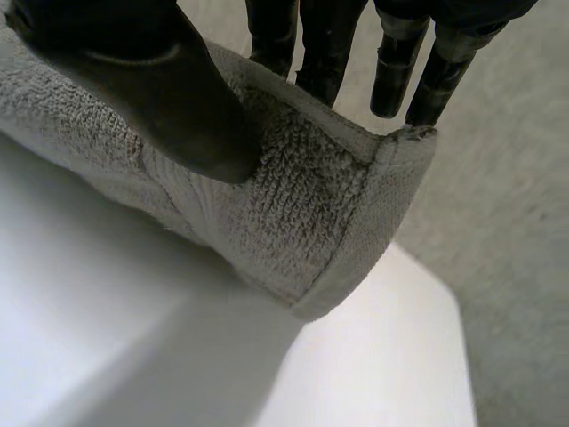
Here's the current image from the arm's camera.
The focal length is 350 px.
Which is closer: the surface at (533, 370), the surface at (554, 173)?
the surface at (554, 173)

Are the camera and the surface at (212, 310) separated by more than 20 cm? True or false?
true

How far into the scene is the surface at (467, 105), counting from the camera?
~59.7 cm

How far back from the lens is the surface at (223, 412)?
~23.7 cm

How far into the scene is the surface at (538, 283), counting from the camera?
~62.9 cm

What's the camera's distance to the surface at (310, 395)?
~29.3 cm

Judging from the image, how far is the surface at (538, 283) from the surface at (554, 173)?
~20.1 cm

